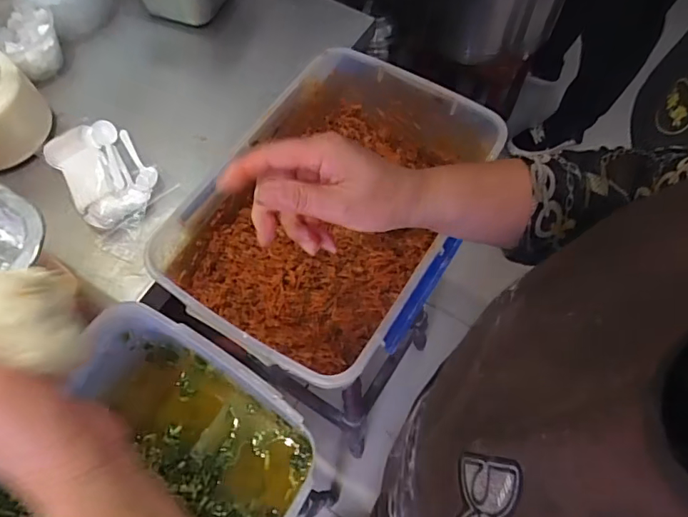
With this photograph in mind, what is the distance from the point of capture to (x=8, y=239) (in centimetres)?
42.8

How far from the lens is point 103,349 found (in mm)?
585

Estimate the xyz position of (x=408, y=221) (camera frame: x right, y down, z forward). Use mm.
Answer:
(45, -26, 351)

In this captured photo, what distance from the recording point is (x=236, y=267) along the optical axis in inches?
26.81

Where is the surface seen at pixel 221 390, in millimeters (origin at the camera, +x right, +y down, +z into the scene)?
(-160, 172, 653)

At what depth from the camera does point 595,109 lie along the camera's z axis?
5.648 feet

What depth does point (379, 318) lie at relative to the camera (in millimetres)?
647

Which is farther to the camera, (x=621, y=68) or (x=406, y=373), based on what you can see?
(x=621, y=68)

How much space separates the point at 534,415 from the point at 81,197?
24.96 inches

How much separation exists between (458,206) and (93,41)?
0.760 m

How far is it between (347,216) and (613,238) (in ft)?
0.546

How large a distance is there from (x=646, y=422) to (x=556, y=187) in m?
0.246

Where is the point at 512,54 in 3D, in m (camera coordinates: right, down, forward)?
(0.423, -0.513, 1.259)

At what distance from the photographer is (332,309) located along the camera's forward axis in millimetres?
640

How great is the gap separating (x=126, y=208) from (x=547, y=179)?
0.515 m

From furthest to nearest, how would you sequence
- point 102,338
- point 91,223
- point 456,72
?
point 456,72, point 91,223, point 102,338

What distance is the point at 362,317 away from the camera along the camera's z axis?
64.5 centimetres

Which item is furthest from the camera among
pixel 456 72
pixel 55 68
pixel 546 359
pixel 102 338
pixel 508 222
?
pixel 456 72

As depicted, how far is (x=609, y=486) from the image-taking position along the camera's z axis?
17.0cm

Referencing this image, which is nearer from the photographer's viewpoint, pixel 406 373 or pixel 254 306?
pixel 254 306

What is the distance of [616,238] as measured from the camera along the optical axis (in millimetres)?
306

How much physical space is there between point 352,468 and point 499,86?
1.101 meters

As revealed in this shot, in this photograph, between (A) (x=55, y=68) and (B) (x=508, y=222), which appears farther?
(A) (x=55, y=68)
